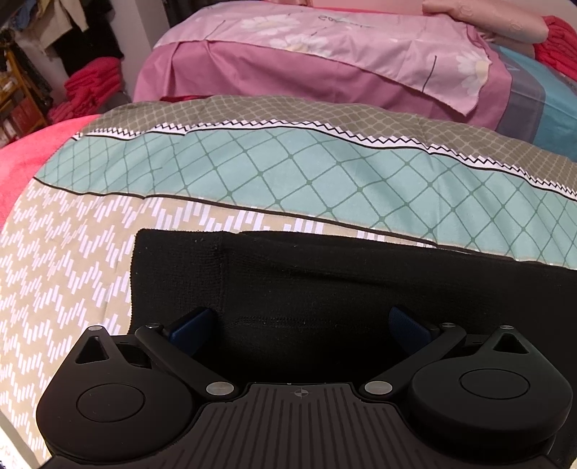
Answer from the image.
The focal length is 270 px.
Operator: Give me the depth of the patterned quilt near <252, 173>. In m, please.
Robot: 0.200 m
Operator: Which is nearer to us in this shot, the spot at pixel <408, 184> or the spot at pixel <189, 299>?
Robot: the spot at pixel <189, 299>
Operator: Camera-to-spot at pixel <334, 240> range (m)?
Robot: 0.160 m
